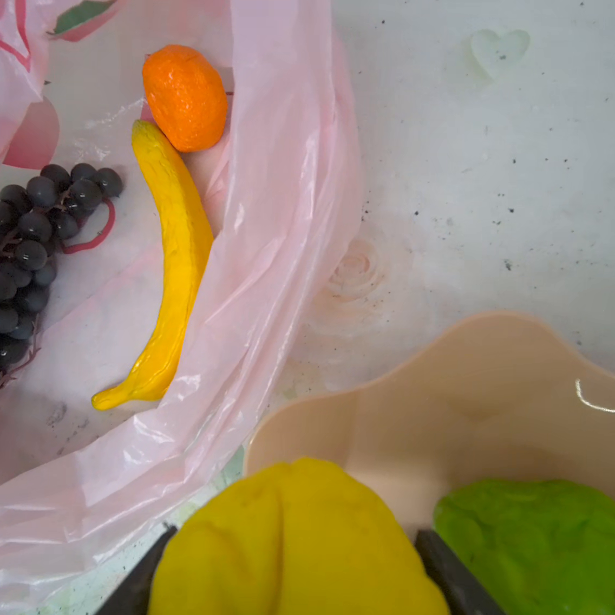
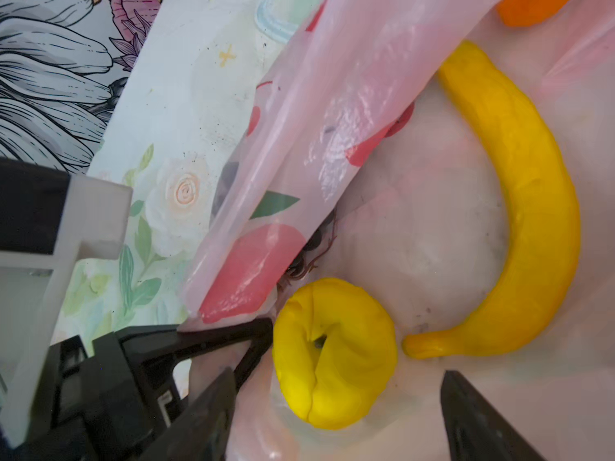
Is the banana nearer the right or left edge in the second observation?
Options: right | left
right
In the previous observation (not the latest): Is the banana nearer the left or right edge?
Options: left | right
left
